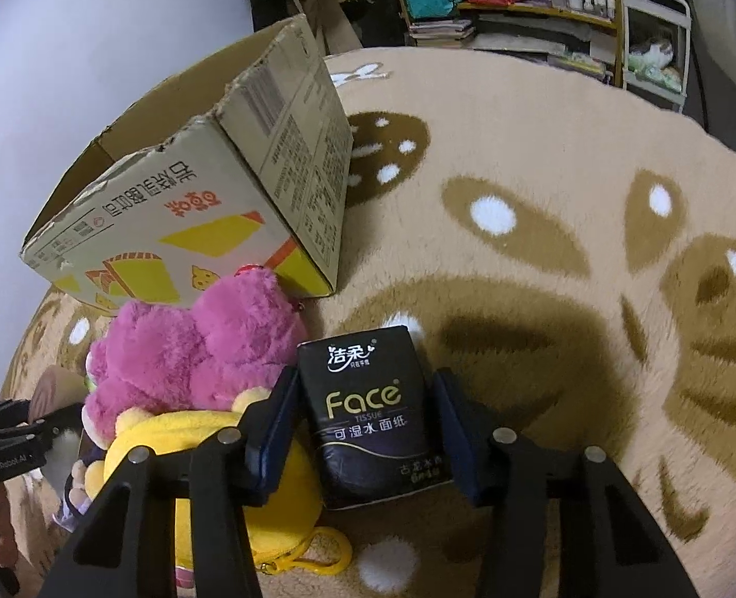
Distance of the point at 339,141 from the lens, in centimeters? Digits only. 19.2
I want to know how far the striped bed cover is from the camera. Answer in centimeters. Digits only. Not found
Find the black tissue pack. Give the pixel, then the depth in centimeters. 372,415, 10.4cm
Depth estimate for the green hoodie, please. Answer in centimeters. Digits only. Not in the image
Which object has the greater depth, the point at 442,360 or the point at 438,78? point at 438,78
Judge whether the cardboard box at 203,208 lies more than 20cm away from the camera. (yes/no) No
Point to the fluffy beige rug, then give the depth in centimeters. 549,281, 13.4cm
